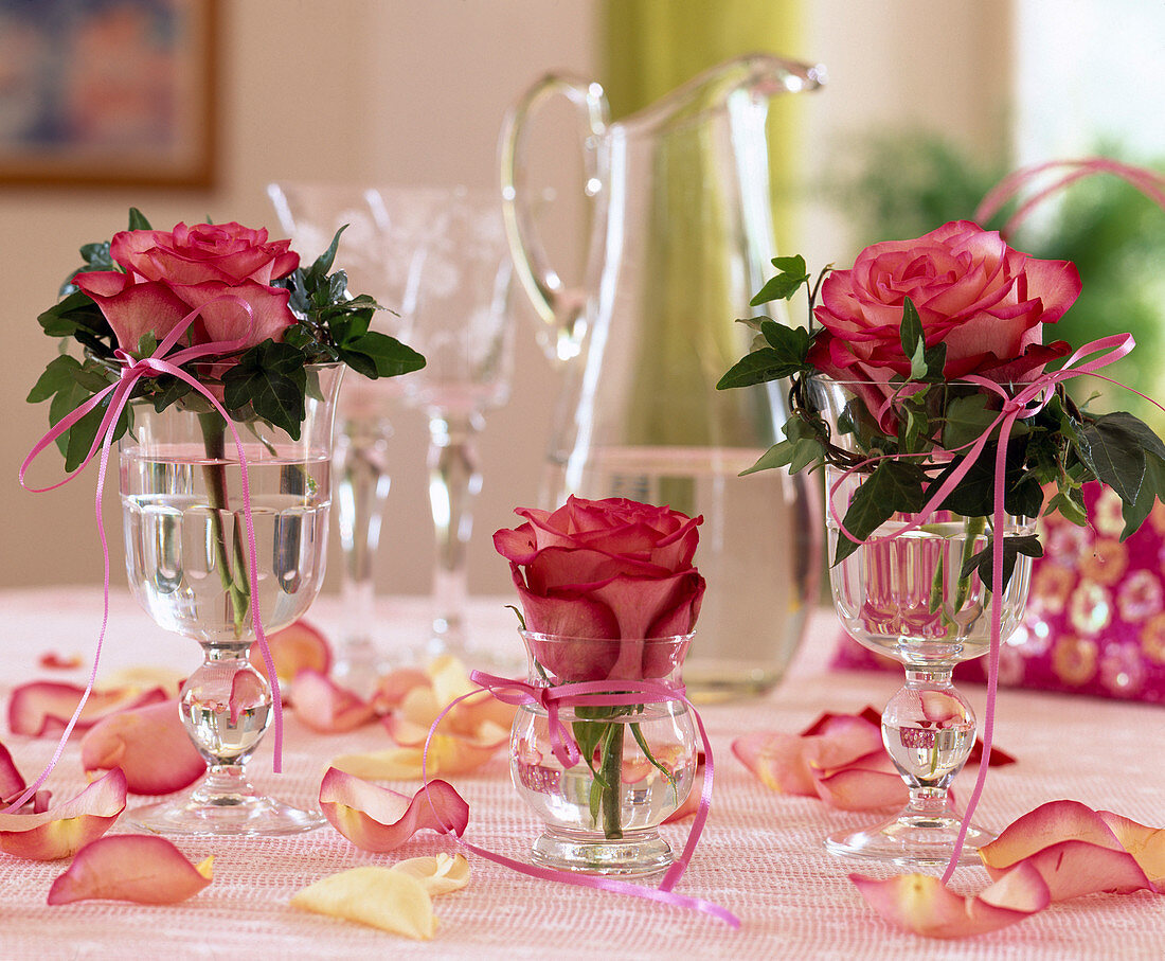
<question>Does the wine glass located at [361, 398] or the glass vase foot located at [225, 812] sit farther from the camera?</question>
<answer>the wine glass</answer>
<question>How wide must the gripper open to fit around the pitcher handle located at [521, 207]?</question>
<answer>0.043 m</answer>
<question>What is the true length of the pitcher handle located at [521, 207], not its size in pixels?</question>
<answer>0.123 m</answer>
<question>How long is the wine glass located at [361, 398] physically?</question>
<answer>0.215 m</answer>
